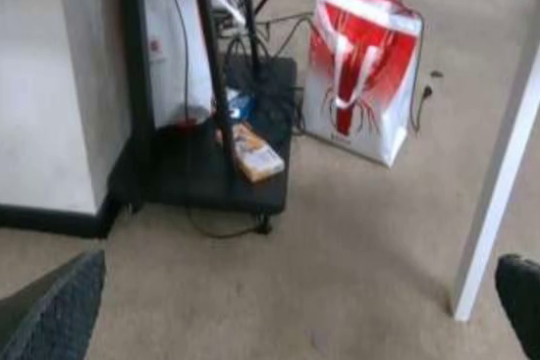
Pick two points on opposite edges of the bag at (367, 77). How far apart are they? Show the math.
Actual size: about 29.2 cm
Endpoints: (308, 71), (414, 83)
Size in the image = sqrt((414 - 308)^2 + (83 - 71)^2) = 107 px
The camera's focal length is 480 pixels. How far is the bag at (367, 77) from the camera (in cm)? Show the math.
Depth = focal length * actual size / size in the image = 480 * 29.2 / 107 = 131.0 cm
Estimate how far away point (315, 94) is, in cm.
136.2
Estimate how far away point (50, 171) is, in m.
1.028
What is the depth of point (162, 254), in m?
1.062
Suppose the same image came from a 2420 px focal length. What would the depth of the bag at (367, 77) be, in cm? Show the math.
Depth = focal length * actual size / size in the image = 2420 * 29.2 / 107 = 660.4 cm
